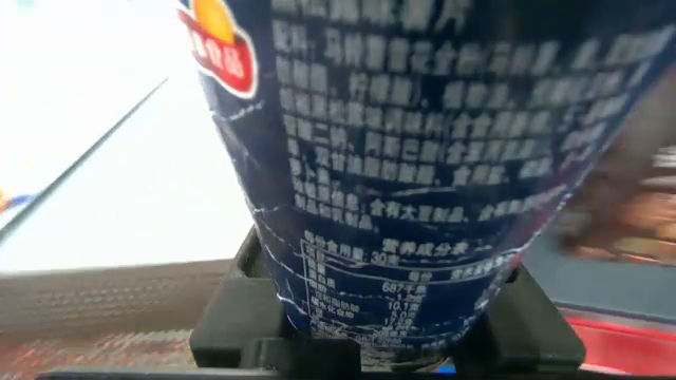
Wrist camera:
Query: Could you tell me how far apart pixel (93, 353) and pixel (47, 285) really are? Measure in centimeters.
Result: about 8.6 centimeters
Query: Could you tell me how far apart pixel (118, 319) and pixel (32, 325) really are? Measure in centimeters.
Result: about 9.0 centimeters
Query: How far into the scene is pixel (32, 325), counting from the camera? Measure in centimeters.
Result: about 35.3 centimeters
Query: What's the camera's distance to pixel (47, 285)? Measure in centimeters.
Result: about 32.9 centimeters
